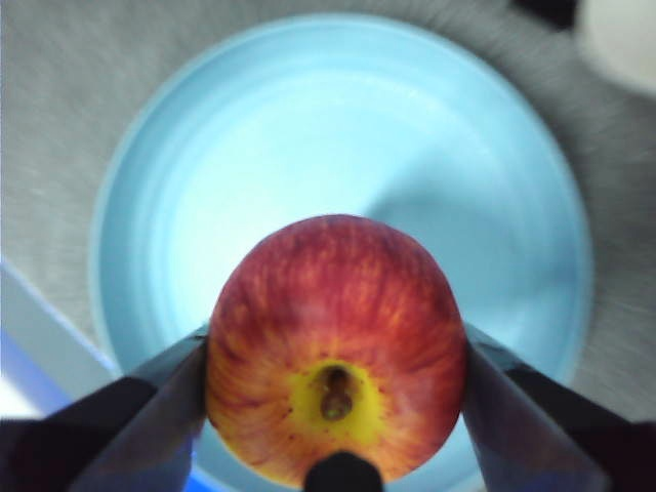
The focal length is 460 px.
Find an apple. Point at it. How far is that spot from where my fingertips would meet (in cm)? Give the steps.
Where the fingertips would meet: pixel (335, 333), depth ≈ 13.4 cm
Apple: pixel (338, 353), depth ≈ 9.1 cm
Ahead = object depth - fingertip depth = 9.1 - 13.4 = -4.3 cm
Right of the fingertips ≈ 0.1 cm
Down from the fingertips ≈ -0.4 cm
Total distance = √(ahead² + right² + down²) = √((-4.3)² + 0.1² + (-0.4)²) = 4.3 cm
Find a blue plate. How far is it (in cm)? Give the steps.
Pixel: (315, 115)
Opposite edges: (103, 189), (580, 200)
Size in the image = √((580 - 103)² + (200 - 189)²) = 477 px
True size ≈ 19.7 cm
Distance = focal length · true size / size in the image = 460 · 19.7 / 477 = 19.0 cm
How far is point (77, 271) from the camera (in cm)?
24.1
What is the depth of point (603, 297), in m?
0.192
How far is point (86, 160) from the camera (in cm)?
24.0
